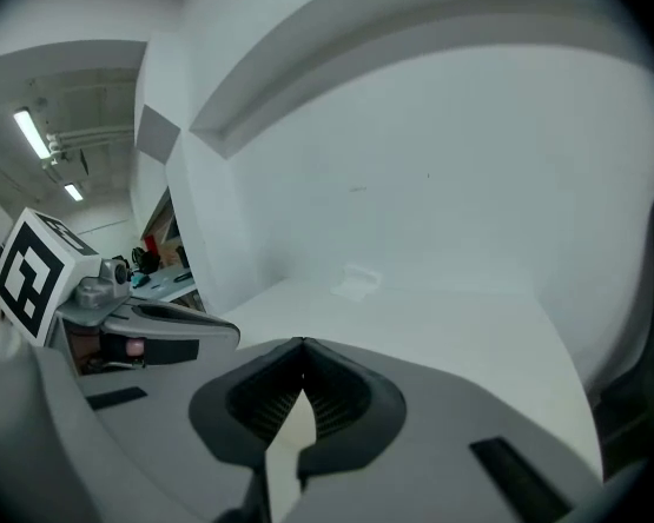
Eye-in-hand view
depth at the spot at pixel column 311, row 267 (inches) ... 24.4
viewer distance to the spot at pixel column 309, row 128 (inches) ... 16.9
farther from lens, the spot at pixel column 425, row 265 or the spot at pixel column 317, row 226 ... spot at pixel column 317, row 226
the spot at pixel column 222, row 226 observed depth (inches) ... 26.5
